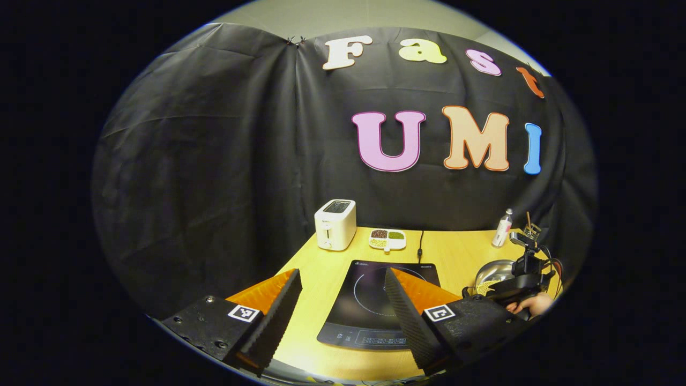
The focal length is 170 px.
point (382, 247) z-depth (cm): 62
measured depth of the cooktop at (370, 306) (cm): 32
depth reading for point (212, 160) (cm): 43
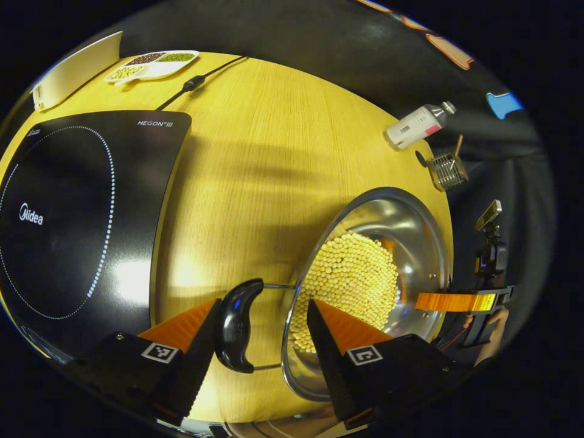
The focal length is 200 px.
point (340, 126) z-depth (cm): 28
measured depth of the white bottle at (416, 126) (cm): 27
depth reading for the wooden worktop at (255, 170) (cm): 20
